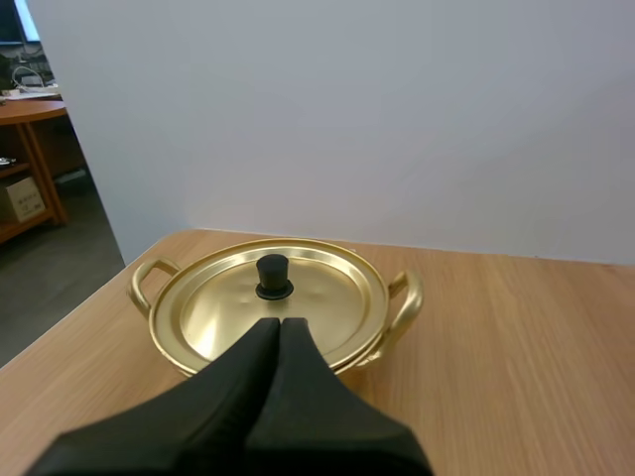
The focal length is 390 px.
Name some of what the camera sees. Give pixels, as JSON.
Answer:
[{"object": "lid", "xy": [223, 312]}, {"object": "black knob", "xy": [273, 277]}]

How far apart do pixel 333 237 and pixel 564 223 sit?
0.885ft

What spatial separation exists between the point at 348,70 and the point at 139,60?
248 mm

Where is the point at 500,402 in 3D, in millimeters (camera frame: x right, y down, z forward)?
(129, 121, 281)

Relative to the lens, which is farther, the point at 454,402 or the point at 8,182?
the point at 8,182

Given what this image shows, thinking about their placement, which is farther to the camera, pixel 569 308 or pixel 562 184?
pixel 562 184

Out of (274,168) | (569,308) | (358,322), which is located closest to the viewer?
(358,322)

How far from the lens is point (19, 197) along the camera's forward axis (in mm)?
2175

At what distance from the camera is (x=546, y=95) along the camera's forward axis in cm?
37.2

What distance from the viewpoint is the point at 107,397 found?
29.8 cm

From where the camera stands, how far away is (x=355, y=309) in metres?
0.255

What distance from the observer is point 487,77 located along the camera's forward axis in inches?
14.79

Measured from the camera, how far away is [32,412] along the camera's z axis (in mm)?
287

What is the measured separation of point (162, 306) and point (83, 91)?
0.379 metres

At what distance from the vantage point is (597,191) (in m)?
0.406

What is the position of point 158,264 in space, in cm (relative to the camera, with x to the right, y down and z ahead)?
(-13.5, 2.2, 31.3)

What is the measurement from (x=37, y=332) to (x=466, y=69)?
5.865 ft

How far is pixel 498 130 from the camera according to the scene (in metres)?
0.397
